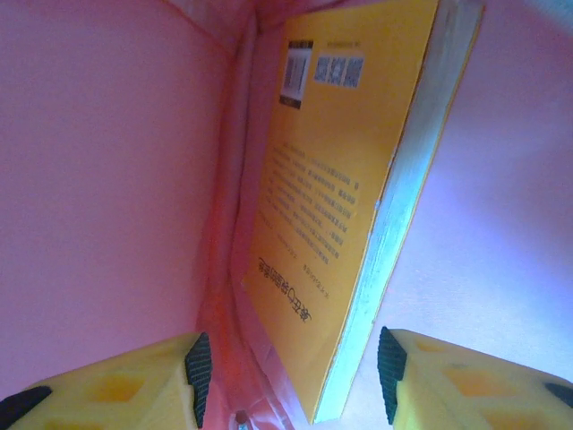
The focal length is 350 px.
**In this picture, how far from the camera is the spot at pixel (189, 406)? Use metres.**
Its depth is about 0.077 m.

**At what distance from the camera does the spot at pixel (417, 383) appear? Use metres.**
About 0.066 m from the camera.

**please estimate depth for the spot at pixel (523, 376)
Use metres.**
0.064 m or so.

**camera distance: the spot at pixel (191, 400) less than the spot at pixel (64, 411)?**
no

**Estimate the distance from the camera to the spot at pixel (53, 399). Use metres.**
Maybe 0.061 m.

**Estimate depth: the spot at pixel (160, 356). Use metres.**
Estimated at 0.076 m.

